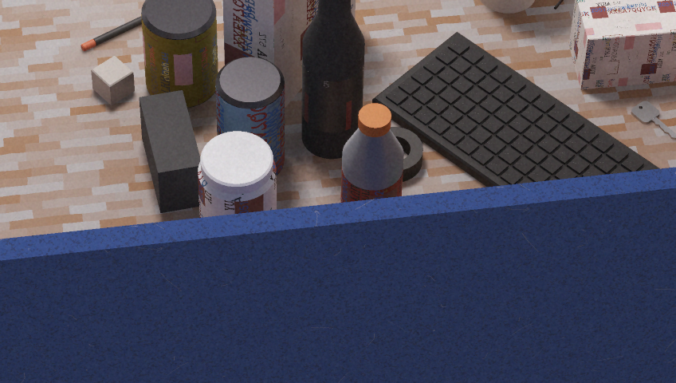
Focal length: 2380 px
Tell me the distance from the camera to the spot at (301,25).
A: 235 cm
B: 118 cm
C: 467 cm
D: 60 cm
A
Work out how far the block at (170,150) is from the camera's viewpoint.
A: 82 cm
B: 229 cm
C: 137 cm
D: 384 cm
B
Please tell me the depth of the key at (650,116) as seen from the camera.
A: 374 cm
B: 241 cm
B
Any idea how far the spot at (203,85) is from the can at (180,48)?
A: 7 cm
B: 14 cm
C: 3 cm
A
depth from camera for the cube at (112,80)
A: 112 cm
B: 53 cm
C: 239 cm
C
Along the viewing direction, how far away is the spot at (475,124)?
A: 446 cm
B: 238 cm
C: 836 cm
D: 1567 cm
B
